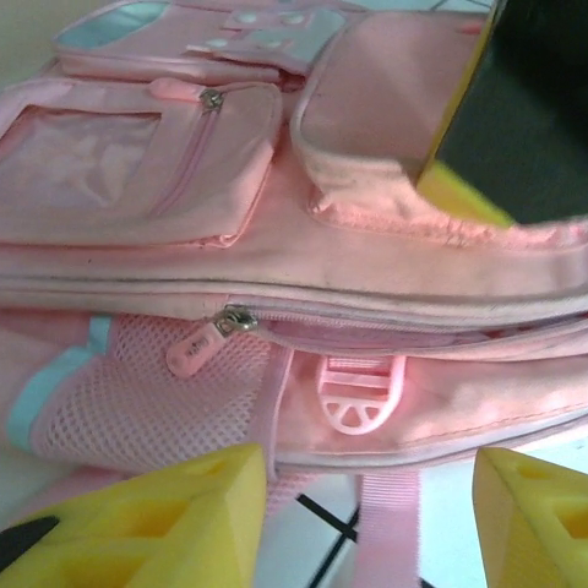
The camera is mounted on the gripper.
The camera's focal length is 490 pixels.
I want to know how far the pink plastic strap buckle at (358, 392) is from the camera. It's 0.179 m away.
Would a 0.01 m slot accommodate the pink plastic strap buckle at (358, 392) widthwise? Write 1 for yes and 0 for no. 0
